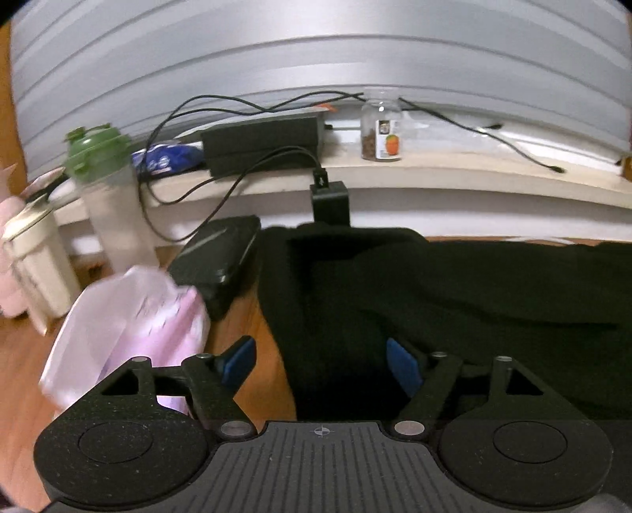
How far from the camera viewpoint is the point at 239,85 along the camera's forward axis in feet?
1.18

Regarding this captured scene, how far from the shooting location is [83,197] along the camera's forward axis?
259 millimetres

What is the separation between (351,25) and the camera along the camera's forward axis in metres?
0.30

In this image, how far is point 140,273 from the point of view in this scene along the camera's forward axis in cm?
18.5

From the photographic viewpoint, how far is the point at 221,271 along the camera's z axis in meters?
0.27

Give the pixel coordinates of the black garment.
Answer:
[454,315]

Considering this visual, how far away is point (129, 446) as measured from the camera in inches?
1.76

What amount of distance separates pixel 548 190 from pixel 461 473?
0.41 metres

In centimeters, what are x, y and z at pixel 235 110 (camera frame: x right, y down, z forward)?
(-12.5, -22.8, 36.9)

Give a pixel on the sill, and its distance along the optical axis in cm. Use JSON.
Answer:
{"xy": [435, 178], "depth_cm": 31.4}

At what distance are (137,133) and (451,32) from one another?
520 mm

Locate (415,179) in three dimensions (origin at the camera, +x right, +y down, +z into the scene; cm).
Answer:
(10.6, -10.2, 31.7)

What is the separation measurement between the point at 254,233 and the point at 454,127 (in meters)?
0.31

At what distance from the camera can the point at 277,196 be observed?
360mm

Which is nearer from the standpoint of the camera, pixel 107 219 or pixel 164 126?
pixel 107 219

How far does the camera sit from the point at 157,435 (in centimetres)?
5.1

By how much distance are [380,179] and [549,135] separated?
1.205 feet

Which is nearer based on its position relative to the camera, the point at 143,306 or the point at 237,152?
the point at 143,306
